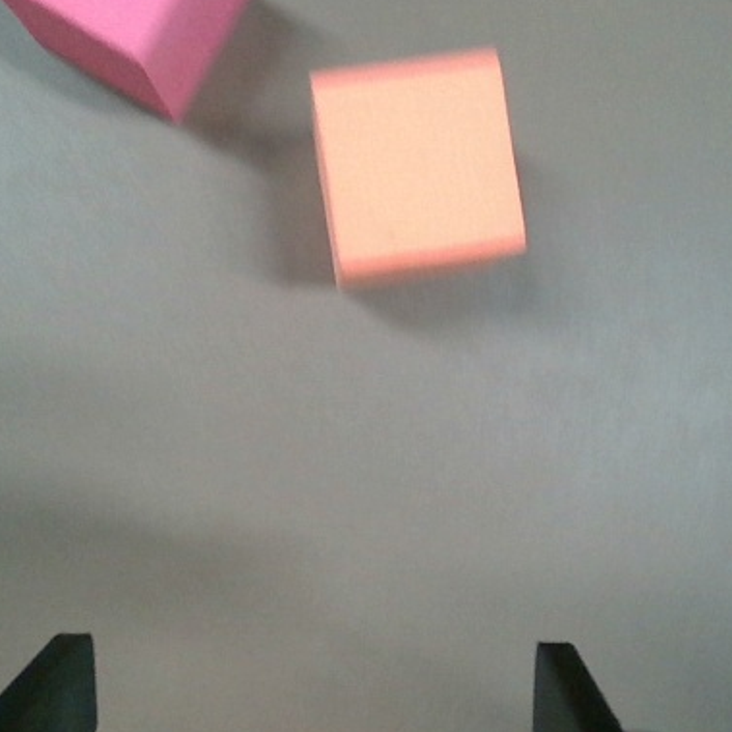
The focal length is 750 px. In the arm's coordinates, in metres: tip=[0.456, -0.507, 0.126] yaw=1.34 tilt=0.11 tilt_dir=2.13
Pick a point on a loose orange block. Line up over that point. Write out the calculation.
Loose orange block: at (414, 159)
Spot straight below the gripper: (312, 551)
Error right in the image ~ 0.034 m
Error up in the image ~ 0.134 m
Image right, in the arm's axes = (cos(yaw), sin(yaw)) = (cos(1.34), sin(1.34)) = (0.229, 0.973)
Image up, in the arm's axes = (-sin(yaw), cos(yaw)) = (-0.973, 0.229)
Move = error right * image right + error up * image up = 0.034 * (0.229, 0.973) + 0.134 * (-0.973, 0.229) = (-0.123, 0.064) m
Target = tip + move = (0.456, -0.507) + (-0.123, 0.064) = (0.333, -0.443) m
Distance to move = sqrt((-0.123)**2 + 0.064**2) = 0.139 m
Lined up before the move (within 0.02 m)? 0.139 >= 0.02, so no
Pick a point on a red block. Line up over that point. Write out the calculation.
Red block: at (116, 4)
Spot straight below the gripper: (312, 551)
Error right in the image ~ -0.056 m
Error up in the image ~ 0.183 m
Image right, in the arm's axes = (cos(yaw), sin(yaw)) = (cos(1.34), sin(1.34)) = (0.229, 0.973)
Image up, in the arm's axes = (-sin(yaw), cos(yaw)) = (-0.973, 0.229)
Move = error right * image right + error up * image up = -0.056 * (0.229, 0.973) + 0.183 * (-0.973, 0.229) = (-0.191, -0.013) m
Target = tip + move = (0.456, -0.507) + (-0.191, -0.013) = (0.265, -0.520) m
Distance to move = sqrt((-0.191)**2 + (-0.013)**2) = 0.191 m
Lined up before the move (within 0.02 m)? 0.191 >= 0.02, so no
